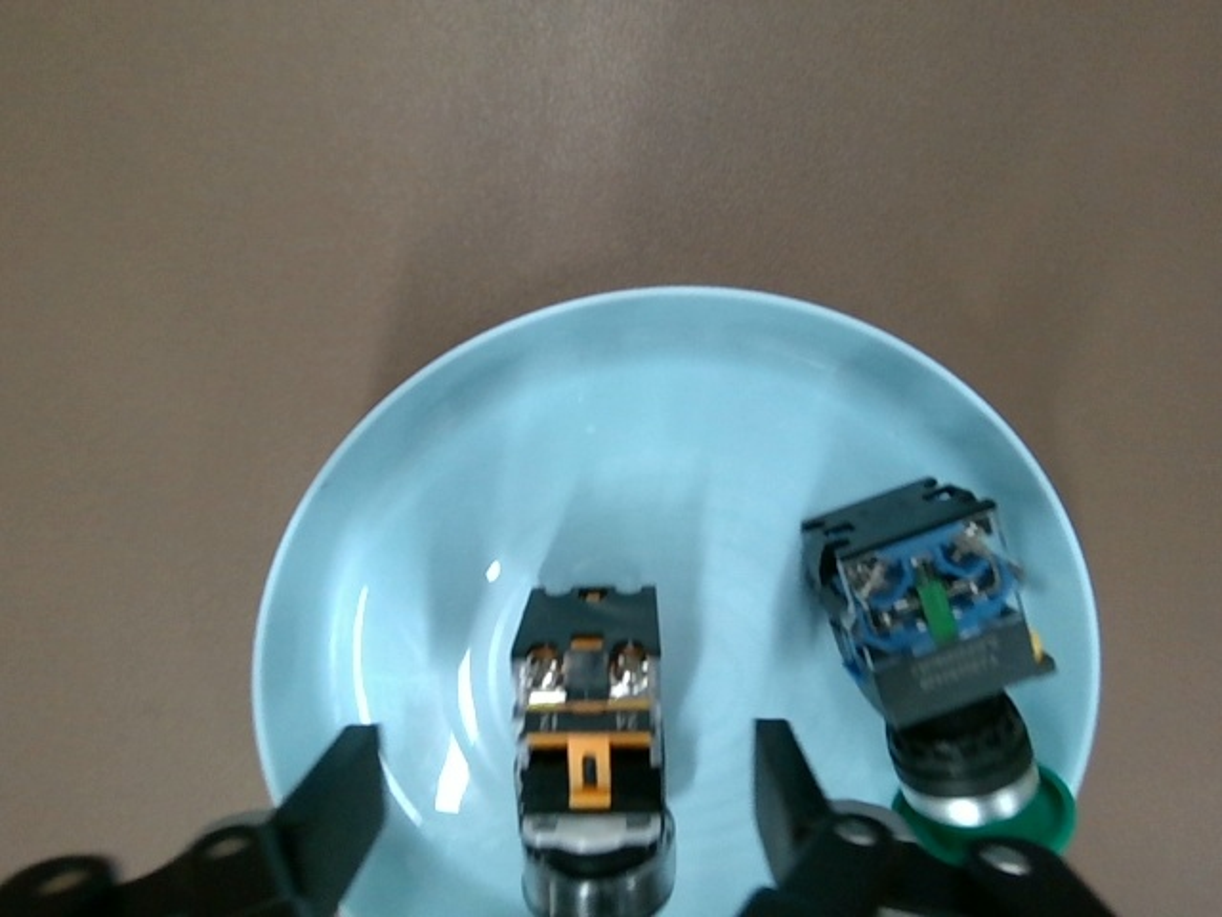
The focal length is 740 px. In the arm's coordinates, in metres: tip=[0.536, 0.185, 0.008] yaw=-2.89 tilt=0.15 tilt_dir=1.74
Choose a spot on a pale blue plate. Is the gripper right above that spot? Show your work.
Pale blue plate: pixel (631, 438)
Going straight down, the gripper lands at: (570, 746)
Gap right in the image ≈ 0.015 m
Gap up in the image ≈ 0.065 m
Image right, in the arm's axes = (cos(yaw), sin(yaw)) = (cos(-2.89), sin(-2.89)) = (-0.969, -0.249)
Image up, in the arm's axes = (-sin(yaw), cos(yaw)) = (0.249, -0.969)
Move = gap right · image right + gap up · image up = 0.015 · (-0.969, -0.249) + 0.065 · (0.249, -0.969) = (0.002, -0.067) m
Target = tip + move = (0.536, 0.185) + (0.002, -0.067) = (0.538, 0.118) m
Length of the move = √(0.002² + (-0.067)²) = 0.067 m
Lined up (within 0.02 m)? 0.067 ≥ 0.02, so no
